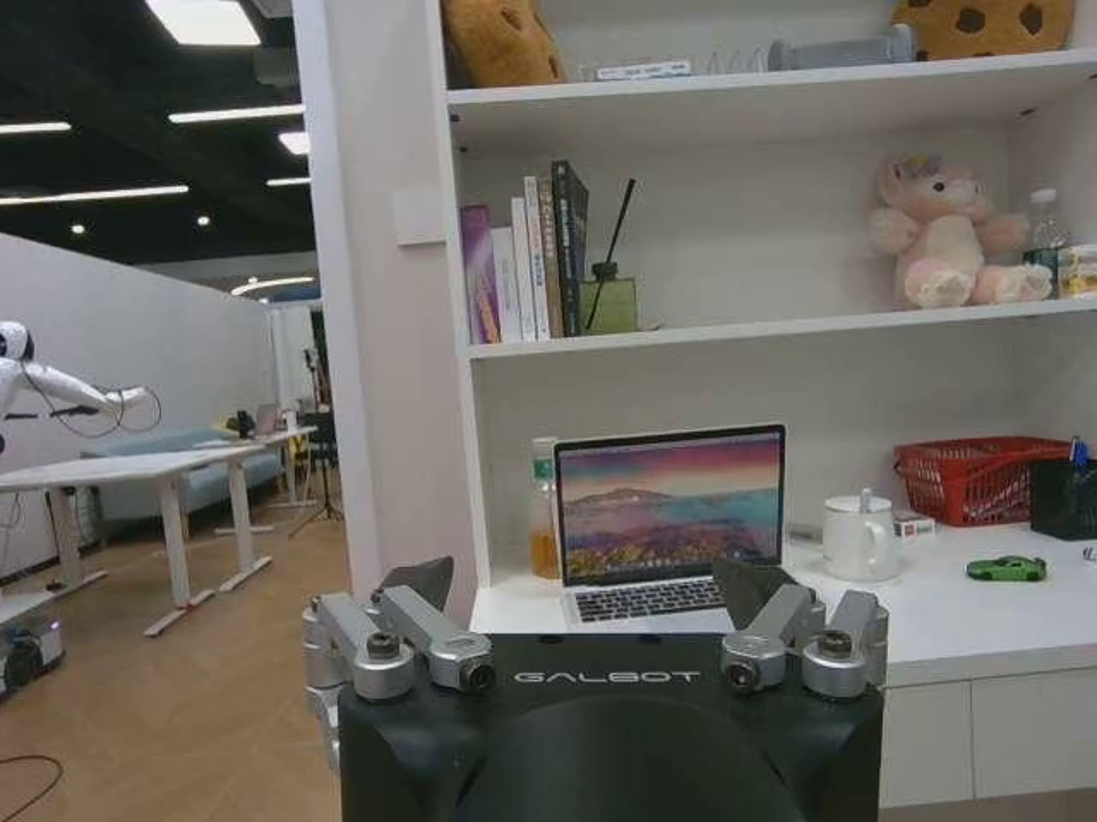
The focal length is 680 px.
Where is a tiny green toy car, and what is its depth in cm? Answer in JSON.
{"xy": [1007, 569], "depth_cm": 82.0}
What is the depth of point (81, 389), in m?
2.764
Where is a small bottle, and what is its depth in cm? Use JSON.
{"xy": [542, 530], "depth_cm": 97.7}
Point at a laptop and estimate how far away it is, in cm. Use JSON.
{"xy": [653, 506], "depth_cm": 87.5}
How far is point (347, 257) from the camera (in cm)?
115.5
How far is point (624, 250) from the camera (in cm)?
117.1
